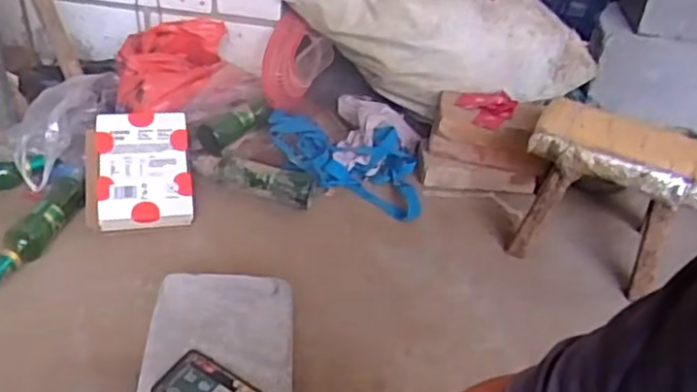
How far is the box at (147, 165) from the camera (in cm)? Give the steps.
Edges: (139, 113), (139, 229)
Physical span ≈ 22.6 cm
Span in the image = 229 - 113 = 116 px
Focal length ≈ 670 px
Distance = focal length × physical span / span in the image = 670 × 22.6 / 116 = 130.5 cm
